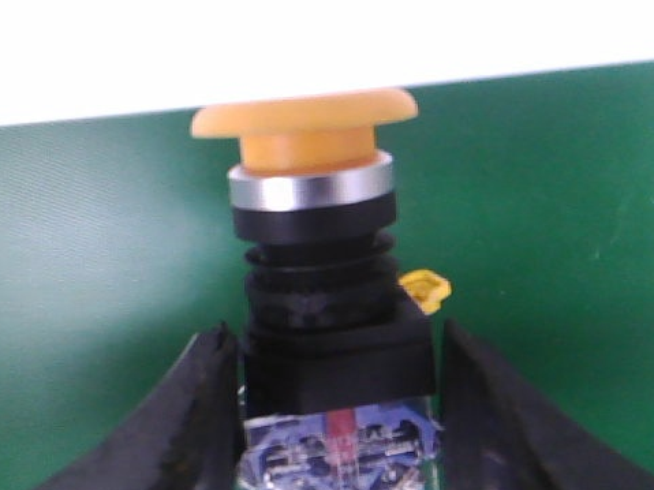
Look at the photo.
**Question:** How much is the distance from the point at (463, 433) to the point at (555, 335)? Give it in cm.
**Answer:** 9.1

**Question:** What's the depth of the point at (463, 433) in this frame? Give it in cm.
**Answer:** 11.1

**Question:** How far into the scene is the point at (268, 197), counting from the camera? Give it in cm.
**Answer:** 11.5

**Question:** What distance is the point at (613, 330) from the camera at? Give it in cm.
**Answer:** 19.2

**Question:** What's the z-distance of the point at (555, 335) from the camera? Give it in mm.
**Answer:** 191

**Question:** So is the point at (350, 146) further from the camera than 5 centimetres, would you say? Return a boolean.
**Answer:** True

